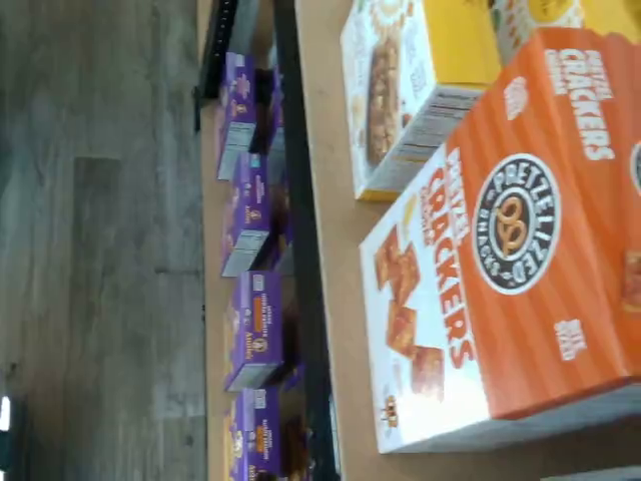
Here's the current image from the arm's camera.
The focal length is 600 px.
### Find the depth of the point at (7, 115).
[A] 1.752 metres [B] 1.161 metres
B

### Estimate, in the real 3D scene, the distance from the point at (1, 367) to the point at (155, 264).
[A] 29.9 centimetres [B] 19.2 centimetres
A

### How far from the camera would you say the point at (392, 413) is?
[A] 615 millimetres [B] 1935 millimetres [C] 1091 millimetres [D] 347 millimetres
D

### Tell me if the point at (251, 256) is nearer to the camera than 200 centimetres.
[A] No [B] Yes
B

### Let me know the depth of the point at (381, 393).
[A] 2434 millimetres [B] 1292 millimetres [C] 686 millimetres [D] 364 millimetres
D

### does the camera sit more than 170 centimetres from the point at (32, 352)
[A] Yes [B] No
B

